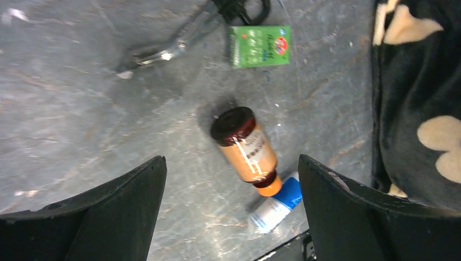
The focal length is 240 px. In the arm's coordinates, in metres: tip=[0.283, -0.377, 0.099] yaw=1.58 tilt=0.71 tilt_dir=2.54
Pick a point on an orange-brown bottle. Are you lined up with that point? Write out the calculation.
Orange-brown bottle: pixel (237, 133)
Going straight down, the gripper lands at: (190, 125)
Gap right in the picture: about 0.029 m
Gap up in the picture: about 0.000 m
Picture right, in the arm's axes = (cos(yaw), sin(yaw)) = (cos(1.58), sin(1.58)) = (-0.009, 1.000)
Picture up, in the arm's axes = (-sin(yaw), cos(yaw)) = (-1.000, -0.009)
Move = gap right * picture right + gap up * picture up = 0.029 * (-0.009, 1.000) + 0.000 * (-1.000, -0.009) = (0.000, 0.029) m
Target = tip + move = (0.283, -0.377) + (0.000, 0.029) = (0.283, -0.348) m
Length of the move = sqrt(0.000^2 + 0.029^2) = 0.029 m
Lined up (within 0.02 m)? 0.029 >= 0.02, so no
